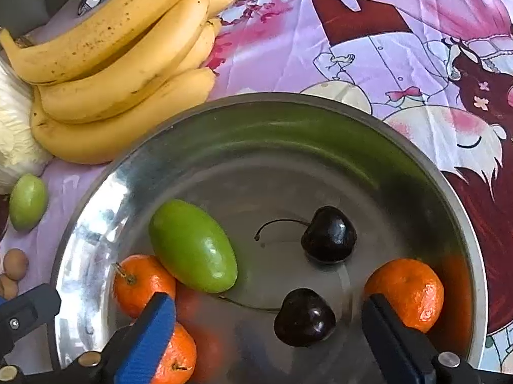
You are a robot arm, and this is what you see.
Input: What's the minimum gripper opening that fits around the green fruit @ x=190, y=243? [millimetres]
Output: 36 millimetres
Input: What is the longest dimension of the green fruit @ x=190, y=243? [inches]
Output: 2.2 inches
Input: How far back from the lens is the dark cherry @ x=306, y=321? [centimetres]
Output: 13.4 centimetres
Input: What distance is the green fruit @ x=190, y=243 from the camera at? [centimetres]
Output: 14.9 centimetres
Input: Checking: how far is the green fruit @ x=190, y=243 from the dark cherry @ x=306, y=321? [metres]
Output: 0.066 metres
